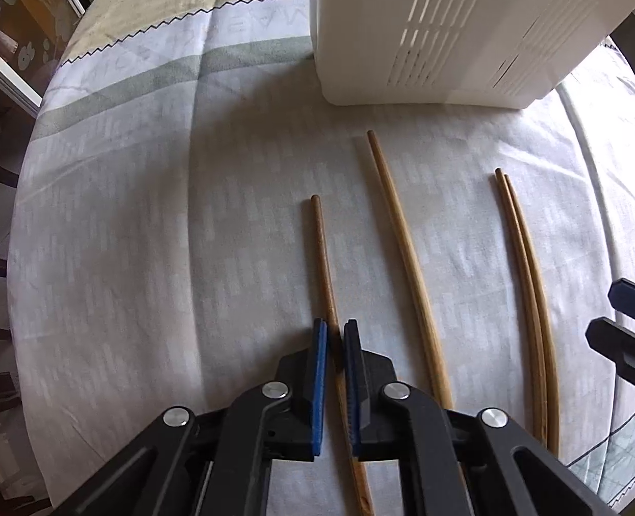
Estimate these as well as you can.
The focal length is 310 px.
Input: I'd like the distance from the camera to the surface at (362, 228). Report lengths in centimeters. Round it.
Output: 14 cm.
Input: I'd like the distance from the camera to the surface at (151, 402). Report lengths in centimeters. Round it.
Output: 12 cm.
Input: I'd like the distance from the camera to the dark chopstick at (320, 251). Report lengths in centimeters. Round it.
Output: 13 cm.
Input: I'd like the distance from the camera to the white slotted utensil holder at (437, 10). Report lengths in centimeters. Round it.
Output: 8 cm.
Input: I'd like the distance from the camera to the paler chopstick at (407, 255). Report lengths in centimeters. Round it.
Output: 13 cm.
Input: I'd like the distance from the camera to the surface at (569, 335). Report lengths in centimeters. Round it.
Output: 13 cm.
